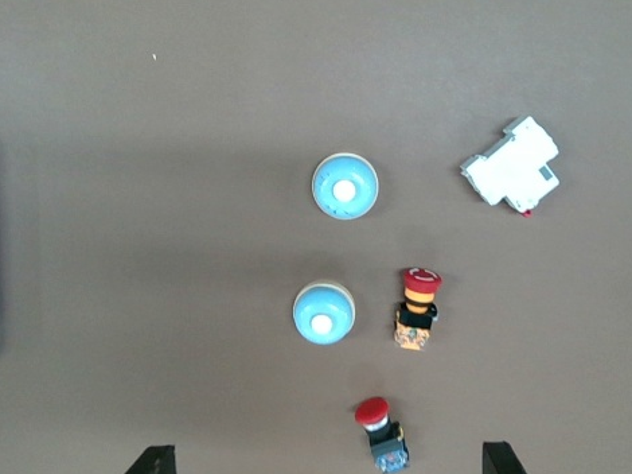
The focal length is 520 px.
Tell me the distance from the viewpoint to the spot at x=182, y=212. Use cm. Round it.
Roughly 53 centimetres.
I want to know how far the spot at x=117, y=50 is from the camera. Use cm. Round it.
Roughly 50 centimetres.
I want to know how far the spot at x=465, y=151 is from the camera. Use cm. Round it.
Roughly 49 centimetres.
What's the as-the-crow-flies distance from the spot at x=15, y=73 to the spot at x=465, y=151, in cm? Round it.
Roughly 43 centimetres.
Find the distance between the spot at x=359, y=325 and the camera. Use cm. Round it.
Roughly 54 centimetres.
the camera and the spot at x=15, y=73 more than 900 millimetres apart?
No.
